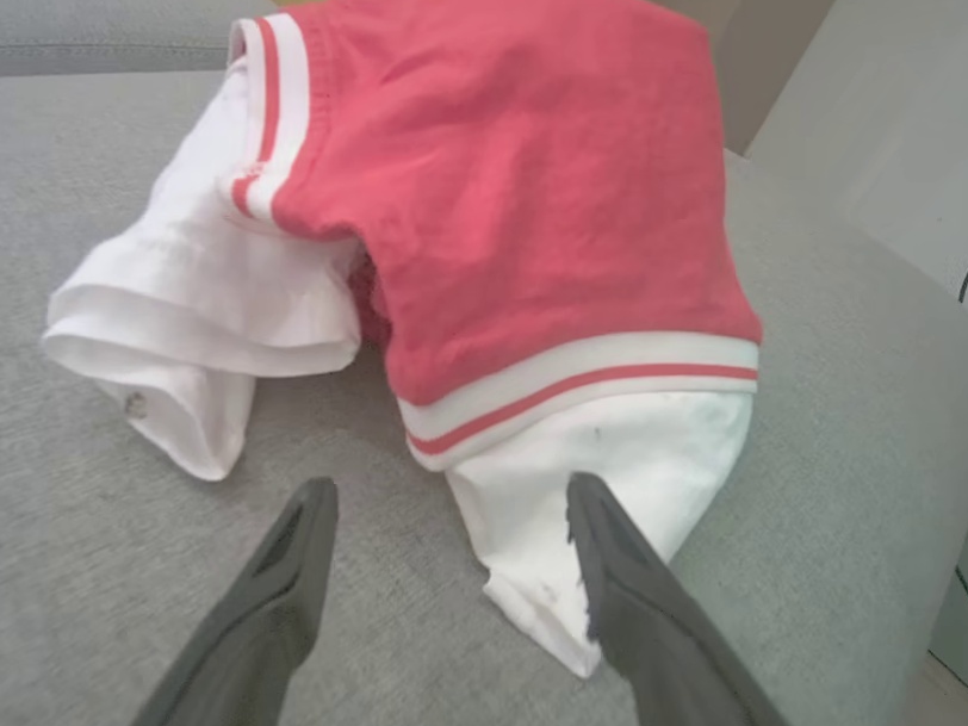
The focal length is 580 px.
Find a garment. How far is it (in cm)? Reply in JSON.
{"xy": [466, 129], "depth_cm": 14.1}
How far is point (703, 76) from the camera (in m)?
0.16
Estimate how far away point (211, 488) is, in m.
0.15
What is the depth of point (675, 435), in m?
0.16
